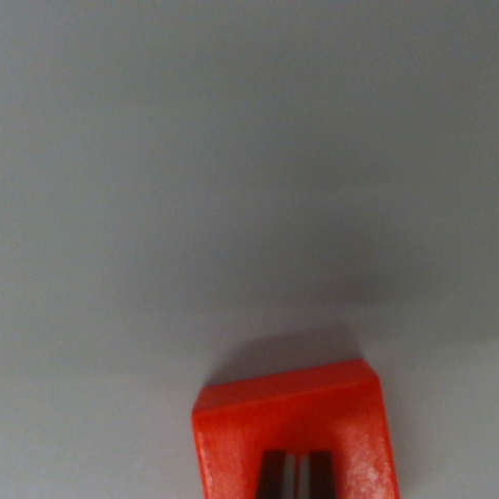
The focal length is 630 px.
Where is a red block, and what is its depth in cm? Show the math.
Pixel: (329, 408)
Edges: (198, 459), (387, 427)
Apparent span = sqrt((387 - 198)**2 + (459 - 427)**2) = 192 px
True span ~ 4.4 cm
Depth = focal length * true span / apparent span = 630 * 4.4 / 192 = 14.4 cm
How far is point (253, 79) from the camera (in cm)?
16.0
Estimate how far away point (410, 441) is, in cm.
17.0
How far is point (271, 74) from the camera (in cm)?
16.0
